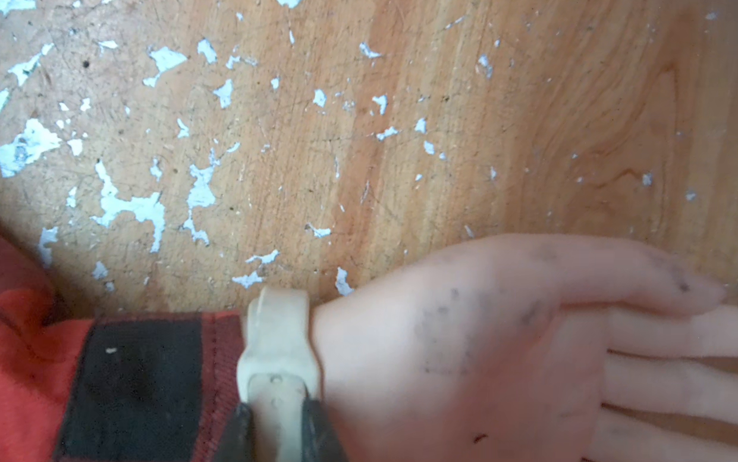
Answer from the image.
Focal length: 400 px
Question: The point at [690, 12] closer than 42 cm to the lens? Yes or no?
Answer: Yes.

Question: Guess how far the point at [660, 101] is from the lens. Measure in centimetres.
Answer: 18.2 cm.

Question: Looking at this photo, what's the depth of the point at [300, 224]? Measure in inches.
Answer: 5.7 in.

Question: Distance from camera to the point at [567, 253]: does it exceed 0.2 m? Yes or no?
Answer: No.

